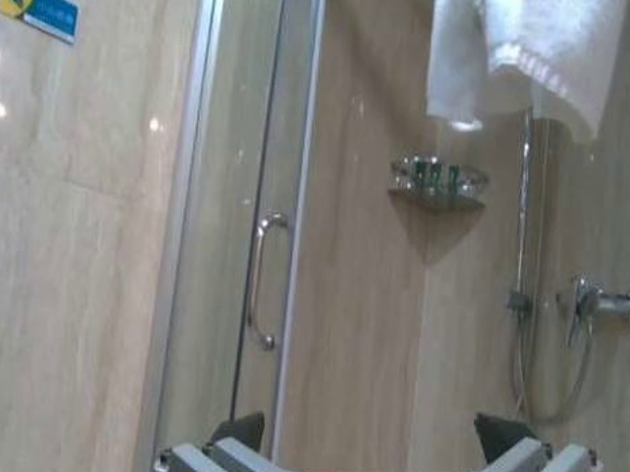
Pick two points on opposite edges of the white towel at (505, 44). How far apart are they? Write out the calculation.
Real size: about 22.1 cm
Edge pixels: (431, 44), (617, 44)
Size in pixels = 617 - 431 = 186 px
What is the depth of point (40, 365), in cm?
85.1
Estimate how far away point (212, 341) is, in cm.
103.1
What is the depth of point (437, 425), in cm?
135.4
